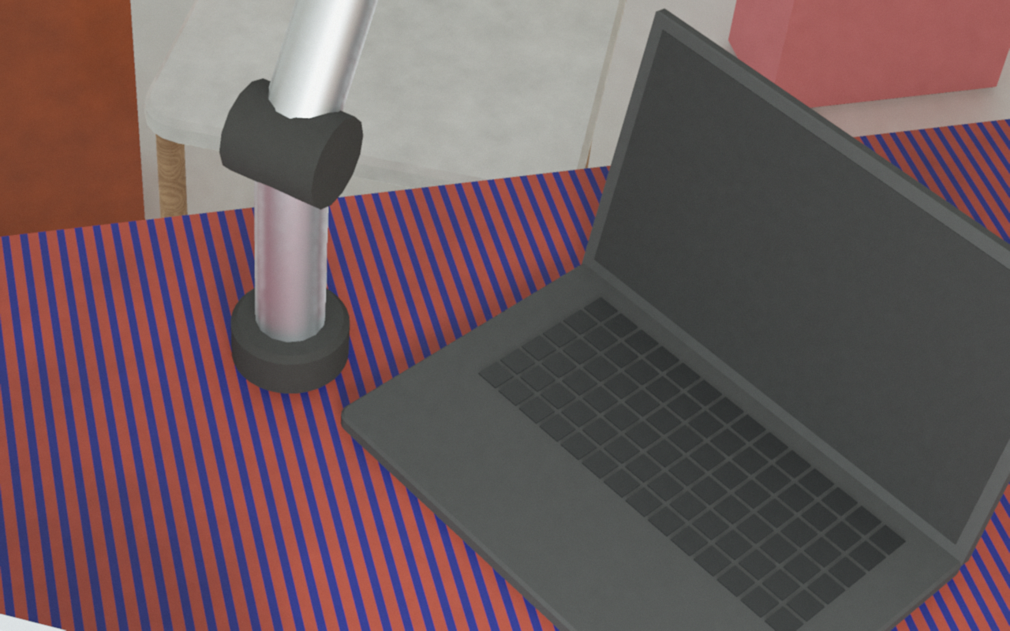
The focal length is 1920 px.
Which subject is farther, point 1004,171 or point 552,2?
point 552,2

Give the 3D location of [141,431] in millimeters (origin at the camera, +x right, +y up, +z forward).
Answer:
(-224, -71, 1187)

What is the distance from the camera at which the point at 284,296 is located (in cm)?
117.4

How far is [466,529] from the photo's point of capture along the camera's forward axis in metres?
1.141

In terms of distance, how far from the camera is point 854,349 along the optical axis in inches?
45.63

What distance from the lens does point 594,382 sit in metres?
1.231

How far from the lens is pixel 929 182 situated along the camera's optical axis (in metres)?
1.417

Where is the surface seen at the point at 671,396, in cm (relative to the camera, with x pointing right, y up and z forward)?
(10.6, -5.2, 122.8)

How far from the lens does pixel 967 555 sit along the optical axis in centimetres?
115.2

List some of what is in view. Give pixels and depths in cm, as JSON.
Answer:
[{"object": "laptop", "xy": [726, 380], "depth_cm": 124.3}]

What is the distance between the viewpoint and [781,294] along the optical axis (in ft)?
3.895

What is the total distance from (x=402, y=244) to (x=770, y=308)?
27.1 centimetres

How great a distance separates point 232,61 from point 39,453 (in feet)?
2.784

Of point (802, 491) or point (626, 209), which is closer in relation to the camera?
point (802, 491)

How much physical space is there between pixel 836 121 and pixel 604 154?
34.6 centimetres

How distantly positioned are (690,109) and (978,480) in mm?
285

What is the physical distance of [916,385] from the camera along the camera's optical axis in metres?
1.134

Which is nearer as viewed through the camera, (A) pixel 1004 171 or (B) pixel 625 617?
(B) pixel 625 617
